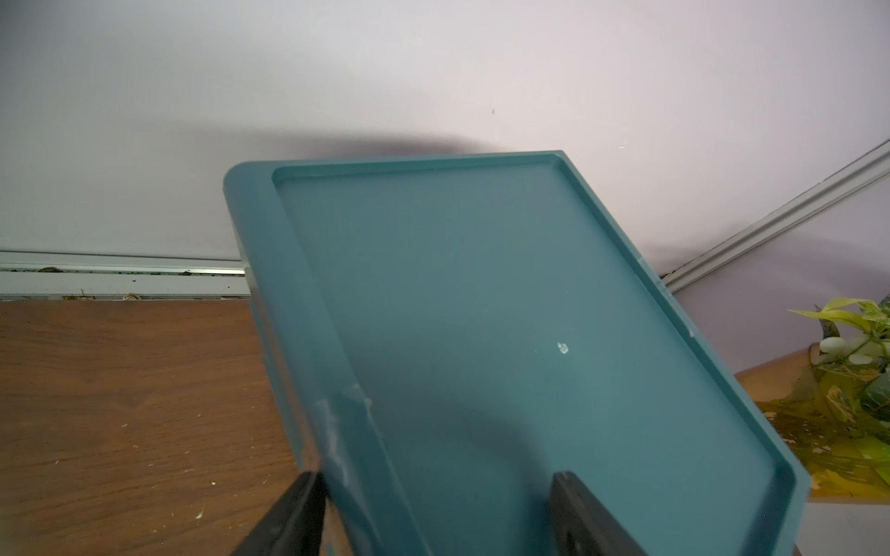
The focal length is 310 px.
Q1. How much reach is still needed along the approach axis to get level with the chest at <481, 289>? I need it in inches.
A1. about 2.1 inches

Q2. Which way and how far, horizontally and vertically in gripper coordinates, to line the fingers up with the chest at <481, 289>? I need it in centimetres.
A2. right 1.6 centimetres and up 3.0 centimetres

